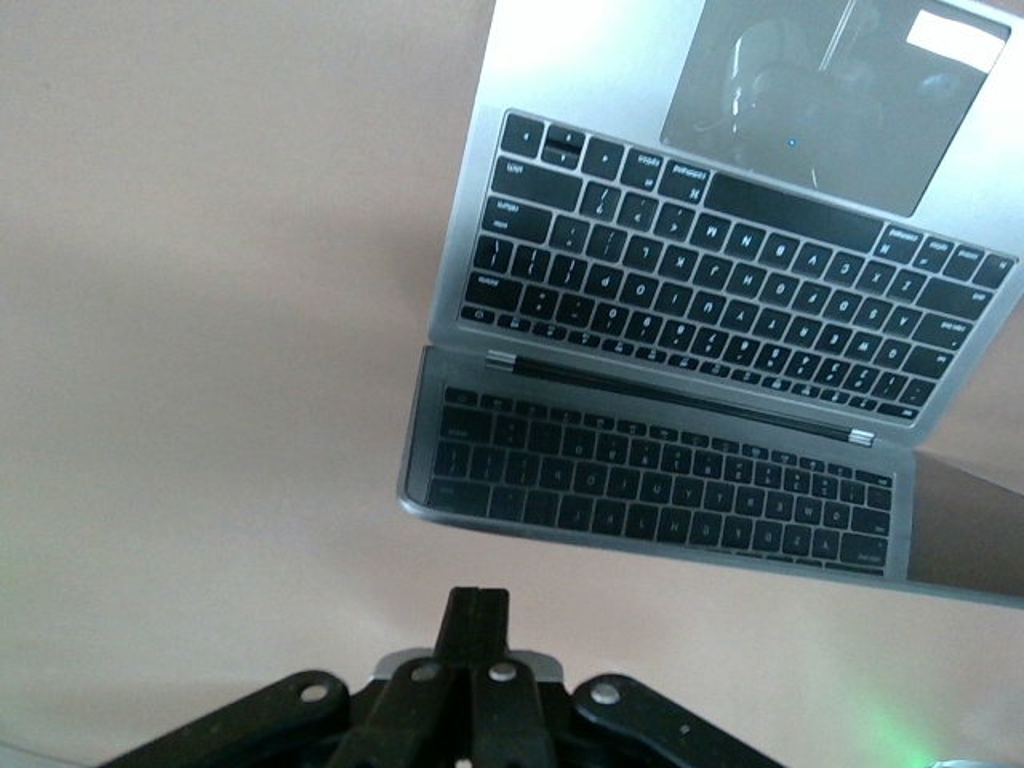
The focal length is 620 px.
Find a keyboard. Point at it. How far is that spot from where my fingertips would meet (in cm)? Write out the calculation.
Where the fingertips would meet: pixel (478, 625), depth ~ 16.4 cm
Keyboard: pixel (620, 248), depth ~ 30.0 cm
Forward = object depth - fingertip depth = 30.0 - 16.4 = 13.6 cm
Right of the fingertips ~ 6.0 cm
Down from the fingertips ~ -13.1 cm
Total distance = sqrt(forward**2 + right**2 + down**2) = sqrt(13.6**2 + 6.0**2 + (-13.1)**2) = 19.8 cm
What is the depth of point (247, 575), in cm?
38.8
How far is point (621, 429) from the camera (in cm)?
32.9
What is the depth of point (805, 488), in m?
0.345
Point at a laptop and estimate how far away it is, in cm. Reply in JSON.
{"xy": [730, 263], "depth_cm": 30.7}
